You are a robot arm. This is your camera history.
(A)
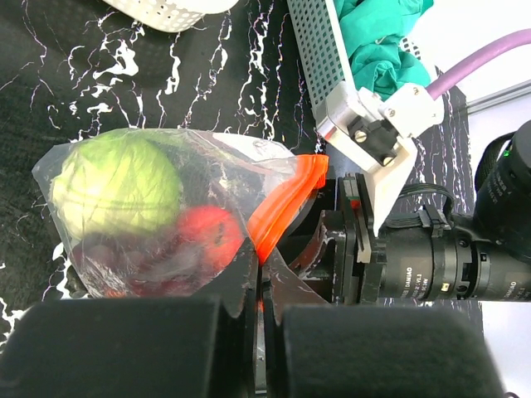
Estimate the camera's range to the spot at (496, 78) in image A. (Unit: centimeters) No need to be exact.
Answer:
87
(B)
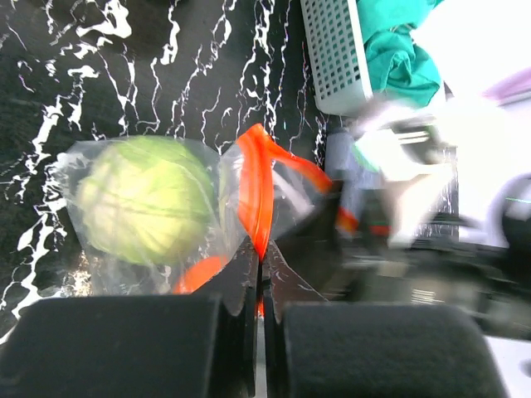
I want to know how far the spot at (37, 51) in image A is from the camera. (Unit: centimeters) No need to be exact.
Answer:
30
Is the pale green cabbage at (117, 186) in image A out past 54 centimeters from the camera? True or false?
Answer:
false
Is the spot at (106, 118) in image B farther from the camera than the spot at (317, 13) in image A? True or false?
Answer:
false
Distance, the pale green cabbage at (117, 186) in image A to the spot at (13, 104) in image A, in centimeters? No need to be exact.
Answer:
13
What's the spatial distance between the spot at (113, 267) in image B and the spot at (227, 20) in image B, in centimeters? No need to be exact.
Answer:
31
